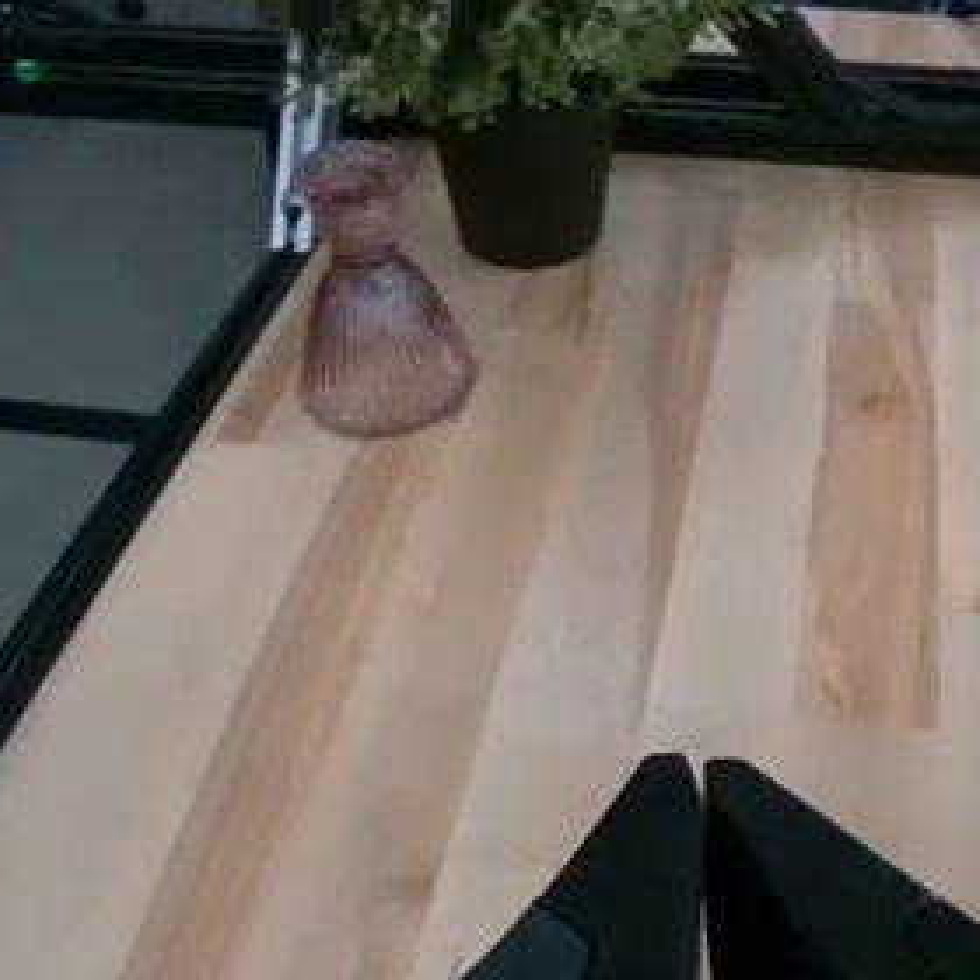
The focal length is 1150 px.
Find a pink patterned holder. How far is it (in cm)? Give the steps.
Position in the image: (386, 383)
Opposite edges: (384, 144), (389, 434)
Size in the image = sqrt((389 - 384)^2 + (434 - 144)^2) = 290 px
True size: about 10.1 cm
Depth = focal length * true size / size in the image = 1150 * 10.1 / 290 = 40.1 cm
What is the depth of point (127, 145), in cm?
234.3
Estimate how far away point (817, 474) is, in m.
0.410
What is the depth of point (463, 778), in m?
0.331
